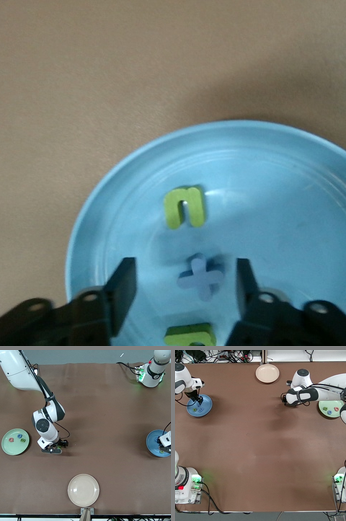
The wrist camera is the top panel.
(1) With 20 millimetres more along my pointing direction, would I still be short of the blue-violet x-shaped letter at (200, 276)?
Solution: No.
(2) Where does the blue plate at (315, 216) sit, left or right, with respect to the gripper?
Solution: Confirmed: right.
